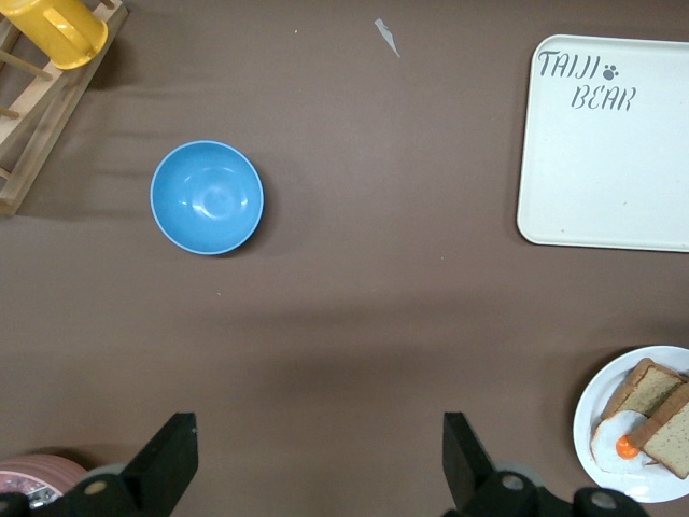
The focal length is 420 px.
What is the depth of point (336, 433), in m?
0.576
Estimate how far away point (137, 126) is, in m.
0.536
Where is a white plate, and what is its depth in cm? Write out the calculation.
Pixel: (606, 158)
Edges: (602, 247), (613, 39)
Apparent span = sqrt((613 - 602)^2 + (247 - 39)^2) = 208 px
True span: about 26.6 cm
Distance = focal length * true span / apparent span = 420 * 26.6 / 208 = 53.7 cm
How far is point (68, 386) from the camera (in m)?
0.566
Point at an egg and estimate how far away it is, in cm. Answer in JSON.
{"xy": [616, 455], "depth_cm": 55.7}
